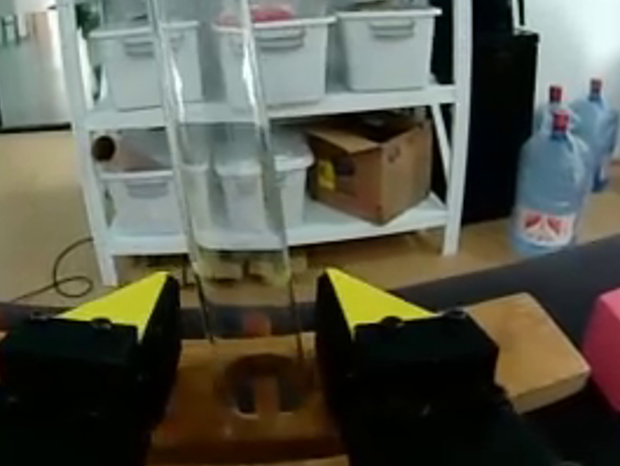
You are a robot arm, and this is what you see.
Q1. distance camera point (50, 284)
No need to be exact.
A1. I'd estimate 5 ft.

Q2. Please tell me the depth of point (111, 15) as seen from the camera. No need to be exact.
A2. Somewhere near 5 ft.

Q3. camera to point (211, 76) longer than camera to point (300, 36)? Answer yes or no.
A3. no

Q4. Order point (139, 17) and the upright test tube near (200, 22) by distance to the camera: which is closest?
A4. The upright test tube near (200, 22) is the nearer one.

